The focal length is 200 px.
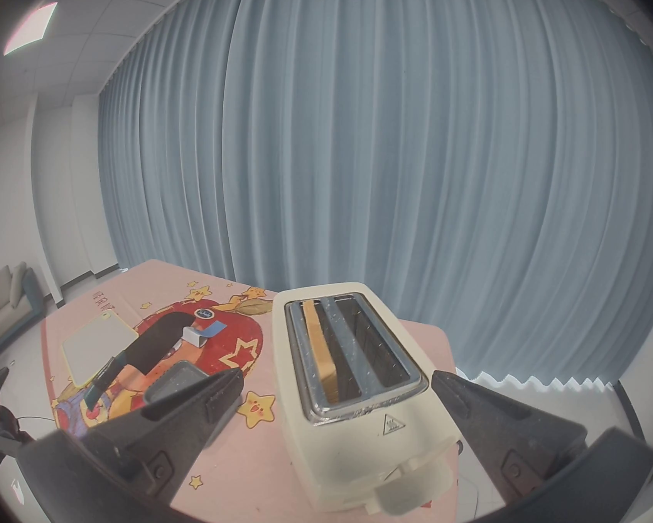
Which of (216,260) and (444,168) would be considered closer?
(444,168)

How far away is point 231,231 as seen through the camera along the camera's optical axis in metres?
1.14

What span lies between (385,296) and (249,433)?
2.924ft

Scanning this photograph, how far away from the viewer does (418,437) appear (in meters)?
0.09

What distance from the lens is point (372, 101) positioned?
686 mm

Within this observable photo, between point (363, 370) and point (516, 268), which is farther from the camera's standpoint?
point (516, 268)

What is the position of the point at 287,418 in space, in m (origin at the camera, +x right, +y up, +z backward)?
(-0.028, -0.103, -0.109)

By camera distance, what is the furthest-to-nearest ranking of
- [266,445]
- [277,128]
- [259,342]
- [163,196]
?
[163,196], [277,128], [259,342], [266,445]

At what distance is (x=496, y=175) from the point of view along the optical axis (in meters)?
0.61

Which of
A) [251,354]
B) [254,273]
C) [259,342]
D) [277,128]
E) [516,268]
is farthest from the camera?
[254,273]

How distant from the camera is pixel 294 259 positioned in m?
1.08

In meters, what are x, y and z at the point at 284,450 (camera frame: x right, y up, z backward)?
(-0.057, -0.237, -0.188)

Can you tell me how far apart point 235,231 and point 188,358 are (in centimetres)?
93.9

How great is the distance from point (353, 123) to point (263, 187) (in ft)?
1.78

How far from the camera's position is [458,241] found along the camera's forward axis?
2.496 feet

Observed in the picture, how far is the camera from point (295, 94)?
770 millimetres

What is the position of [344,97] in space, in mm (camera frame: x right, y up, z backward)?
(66, 698, -717)

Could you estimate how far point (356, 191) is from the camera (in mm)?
848

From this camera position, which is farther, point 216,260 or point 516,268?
point 216,260

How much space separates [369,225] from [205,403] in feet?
2.86

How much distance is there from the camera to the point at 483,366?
906 millimetres

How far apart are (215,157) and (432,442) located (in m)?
1.36

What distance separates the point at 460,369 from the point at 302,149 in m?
1.52
